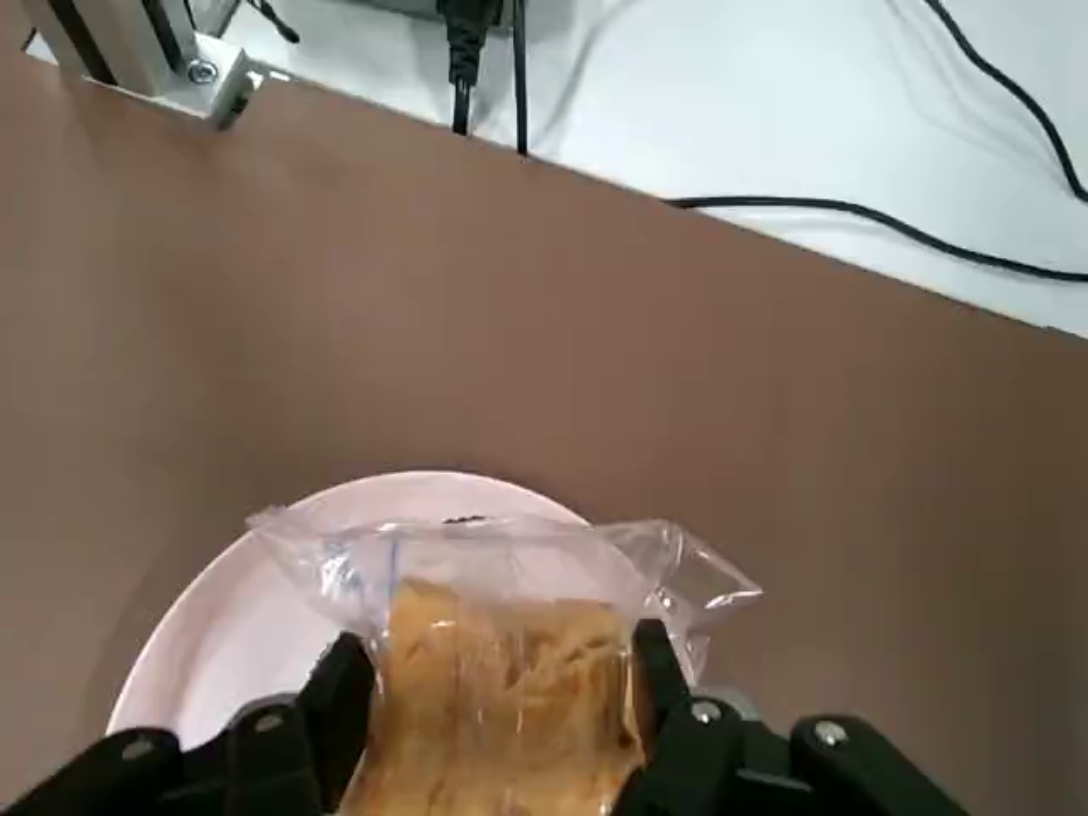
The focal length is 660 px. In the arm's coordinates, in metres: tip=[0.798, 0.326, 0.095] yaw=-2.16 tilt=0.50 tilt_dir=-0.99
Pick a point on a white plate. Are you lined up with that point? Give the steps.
White plate: at (238, 595)
Where the gripper would land: (509, 641)
Error right in the image ≈ -0.081 m
Error up in the image ≈ 0.015 m
Image right, in the arm's axes = (cos(yaw), sin(yaw)) = (cos(-2.16), sin(-2.16)) = (-0.556, -0.831)
Image up, in the arm's axes = (-sin(yaw), cos(yaw)) = (0.831, -0.556)
Move = error right · image right + error up · image up = -0.081 · (-0.556, -0.831) + 0.015 · (0.831, -0.556) = (0.058, 0.059) m
New position = tip + move = (0.798, 0.326) + (0.058, 0.059) = (0.856, 0.385) m
Distance to move = √(0.058² + 0.059²) = 0.083 m
Lined up (within 0.02 m)? 0.083 ≥ 0.02, so no
